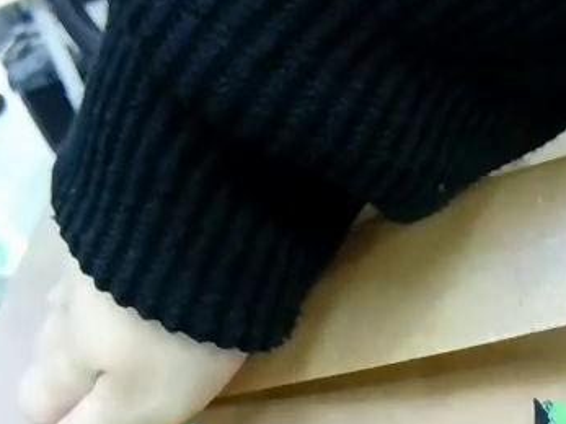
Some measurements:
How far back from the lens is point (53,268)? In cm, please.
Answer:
approximately 41.3 cm
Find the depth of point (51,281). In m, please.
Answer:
approximately 0.403 m
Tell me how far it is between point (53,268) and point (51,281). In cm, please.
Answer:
approximately 1.4 cm
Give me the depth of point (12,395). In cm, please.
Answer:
approximately 33.2 cm
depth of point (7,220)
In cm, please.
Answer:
approximately 60.4 cm
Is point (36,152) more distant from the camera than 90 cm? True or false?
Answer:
false
